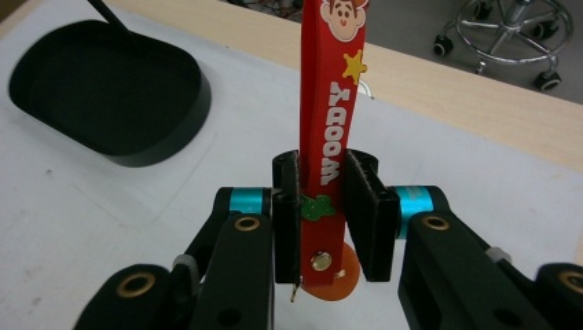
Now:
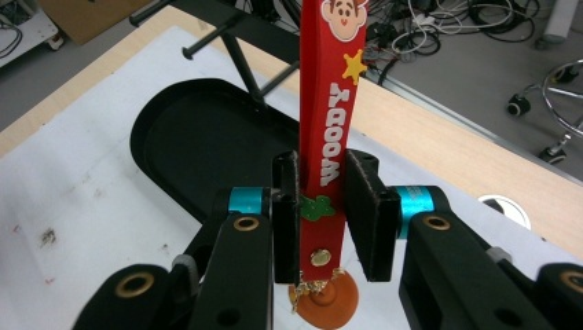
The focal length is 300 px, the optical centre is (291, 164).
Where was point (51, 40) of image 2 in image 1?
out of view
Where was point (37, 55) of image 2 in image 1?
out of view
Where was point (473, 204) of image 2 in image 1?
hidden
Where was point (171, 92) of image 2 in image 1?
[52, 42]
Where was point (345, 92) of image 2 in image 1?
moved
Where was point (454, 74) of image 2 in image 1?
[383, 27]
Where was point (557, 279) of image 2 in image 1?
on the gripper
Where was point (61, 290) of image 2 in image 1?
out of view
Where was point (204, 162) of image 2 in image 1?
[85, 97]
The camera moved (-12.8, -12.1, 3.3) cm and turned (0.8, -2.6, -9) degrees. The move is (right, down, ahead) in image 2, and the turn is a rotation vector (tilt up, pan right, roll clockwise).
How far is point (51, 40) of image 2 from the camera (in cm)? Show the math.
Same point in image 1: out of view, so can't triangulate
Depth by eye ≈ 159.8 cm
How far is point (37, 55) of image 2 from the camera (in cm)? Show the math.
Same point in image 1: out of view, so can't triangulate
Depth by eye ≈ 164.5 cm
